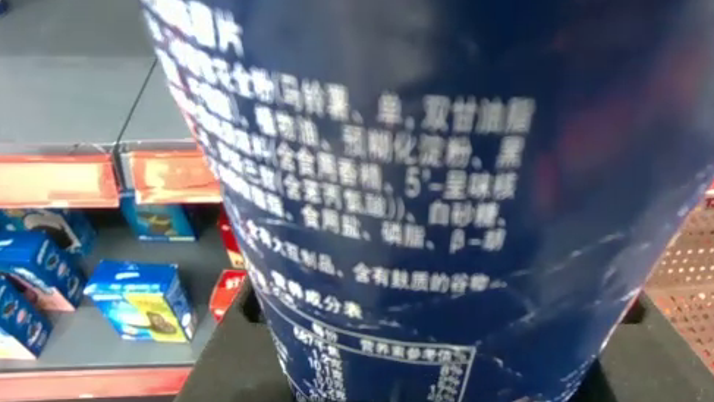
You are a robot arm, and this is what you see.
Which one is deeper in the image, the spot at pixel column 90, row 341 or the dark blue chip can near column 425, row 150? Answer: the spot at pixel column 90, row 341
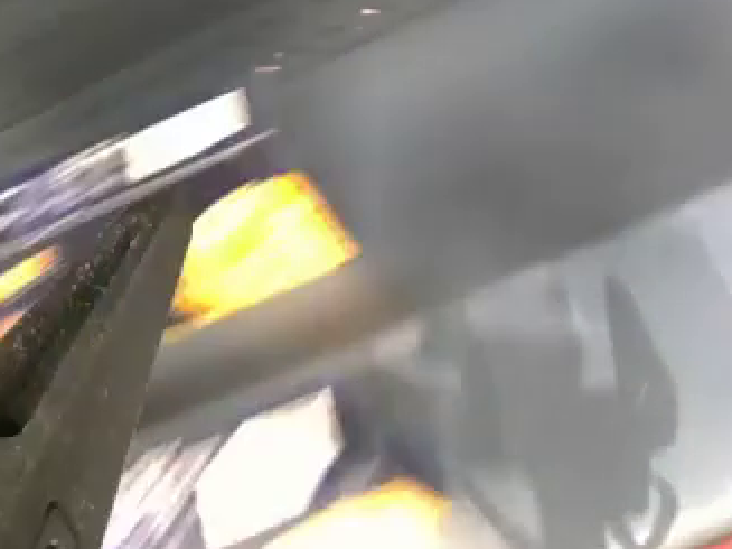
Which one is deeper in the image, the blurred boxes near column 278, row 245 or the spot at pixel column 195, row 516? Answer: the blurred boxes near column 278, row 245
